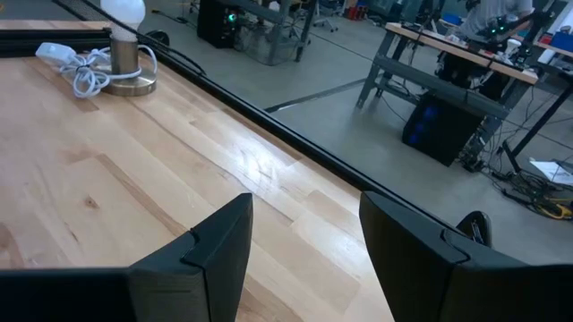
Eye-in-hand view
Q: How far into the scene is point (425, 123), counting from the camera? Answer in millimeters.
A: About 2467 mm.
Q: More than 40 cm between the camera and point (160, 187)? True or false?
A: False.
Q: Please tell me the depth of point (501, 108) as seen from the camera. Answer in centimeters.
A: About 221.2 cm.
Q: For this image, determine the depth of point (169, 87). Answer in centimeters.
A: Maybe 52.7 cm.
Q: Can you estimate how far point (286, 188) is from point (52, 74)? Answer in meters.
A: That's roughly 0.417 m.
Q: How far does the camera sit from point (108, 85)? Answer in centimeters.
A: It's 45.5 cm away.
